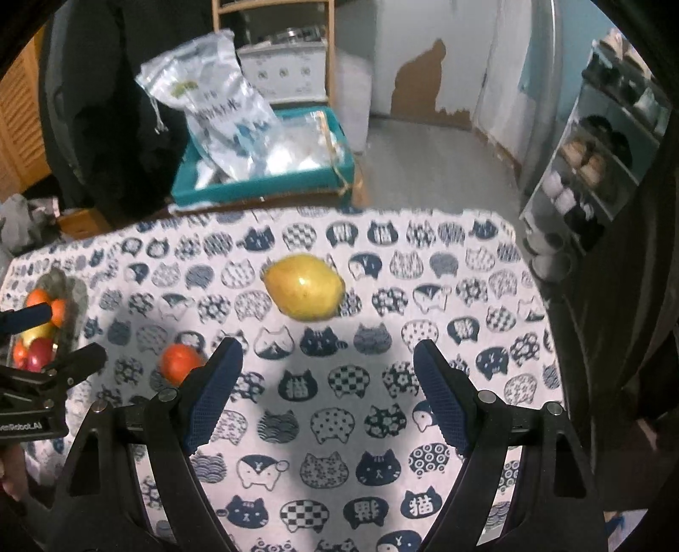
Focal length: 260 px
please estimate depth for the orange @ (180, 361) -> 8.3 in
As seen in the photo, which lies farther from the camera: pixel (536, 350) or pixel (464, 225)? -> pixel (464, 225)
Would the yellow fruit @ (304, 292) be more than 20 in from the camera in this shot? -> no
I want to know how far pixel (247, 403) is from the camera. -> 8.9 in
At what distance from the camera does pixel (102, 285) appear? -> 10.3 in
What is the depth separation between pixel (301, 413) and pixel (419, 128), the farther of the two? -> 42.8 in
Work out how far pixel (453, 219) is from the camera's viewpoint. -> 12.8 in
